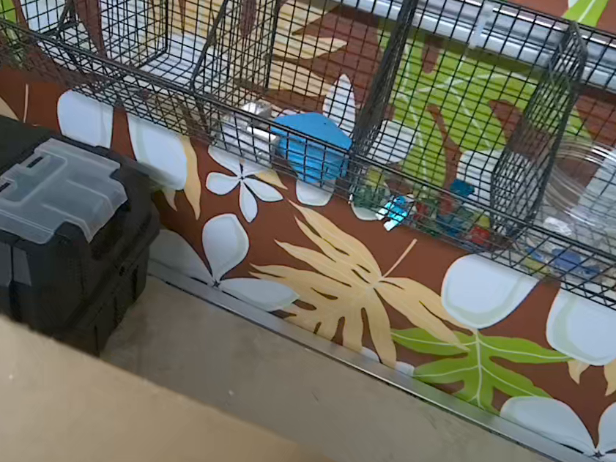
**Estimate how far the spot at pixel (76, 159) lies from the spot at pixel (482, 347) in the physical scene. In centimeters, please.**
Roughly 48.2cm

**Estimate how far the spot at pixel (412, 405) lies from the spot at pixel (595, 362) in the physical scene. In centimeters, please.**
Roughly 19.6cm

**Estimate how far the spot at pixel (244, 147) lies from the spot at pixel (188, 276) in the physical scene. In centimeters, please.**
Roughly 34.2cm

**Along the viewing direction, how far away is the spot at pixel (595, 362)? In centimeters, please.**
Roughly 55.0cm

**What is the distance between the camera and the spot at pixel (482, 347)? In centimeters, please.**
Roughly 58.5cm

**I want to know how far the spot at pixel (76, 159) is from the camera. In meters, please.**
Roughly 0.470m

